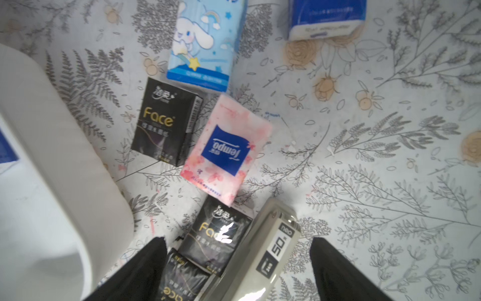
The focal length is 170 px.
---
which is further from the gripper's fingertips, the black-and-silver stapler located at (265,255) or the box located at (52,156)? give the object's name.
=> box
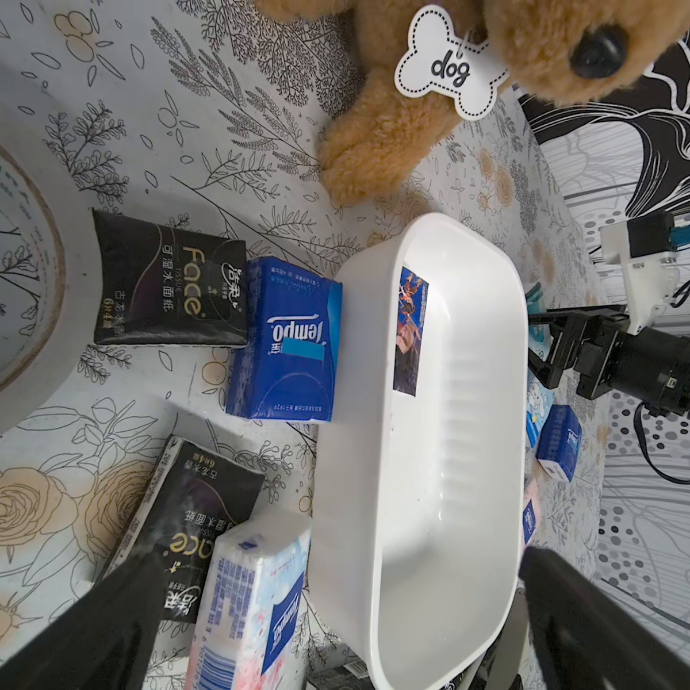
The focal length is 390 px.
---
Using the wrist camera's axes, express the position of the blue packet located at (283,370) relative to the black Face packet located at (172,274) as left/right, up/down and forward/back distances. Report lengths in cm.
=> 4.1 to the right, 3.8 down, 3.1 forward
